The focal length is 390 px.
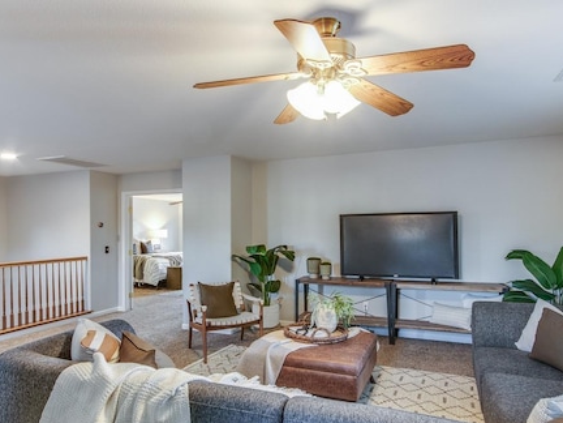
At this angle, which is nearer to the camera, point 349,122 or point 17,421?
point 17,421

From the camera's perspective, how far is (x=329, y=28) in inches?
74.6

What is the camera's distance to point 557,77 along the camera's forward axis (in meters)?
2.71

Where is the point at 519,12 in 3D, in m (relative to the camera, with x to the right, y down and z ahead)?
(1.10, -0.92, 1.90)

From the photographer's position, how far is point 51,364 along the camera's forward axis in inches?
68.7

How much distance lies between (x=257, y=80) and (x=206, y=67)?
597 millimetres

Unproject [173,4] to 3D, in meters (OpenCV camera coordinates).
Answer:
(-0.48, -0.91, 1.76)

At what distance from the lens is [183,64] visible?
237 centimetres

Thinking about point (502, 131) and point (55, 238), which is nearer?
point (502, 131)

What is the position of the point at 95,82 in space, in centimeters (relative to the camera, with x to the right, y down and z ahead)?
(-125, -86, 264)

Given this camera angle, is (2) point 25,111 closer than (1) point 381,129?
Yes

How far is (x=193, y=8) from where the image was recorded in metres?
1.79

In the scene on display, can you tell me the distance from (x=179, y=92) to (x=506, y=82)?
2.28 meters

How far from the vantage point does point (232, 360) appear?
3.99m

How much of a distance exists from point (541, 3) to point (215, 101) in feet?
6.76

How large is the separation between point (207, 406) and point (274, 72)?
1.96 meters

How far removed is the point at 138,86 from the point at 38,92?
754 millimetres

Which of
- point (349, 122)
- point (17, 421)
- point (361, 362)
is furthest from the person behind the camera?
point (349, 122)

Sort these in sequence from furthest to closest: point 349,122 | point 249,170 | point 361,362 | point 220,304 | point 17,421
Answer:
point 249,170
point 220,304
point 349,122
point 361,362
point 17,421

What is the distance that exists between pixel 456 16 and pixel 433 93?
111 cm

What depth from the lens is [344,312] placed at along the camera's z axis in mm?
3461

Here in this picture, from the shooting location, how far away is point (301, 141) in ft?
14.7

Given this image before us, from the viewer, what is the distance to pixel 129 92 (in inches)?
111
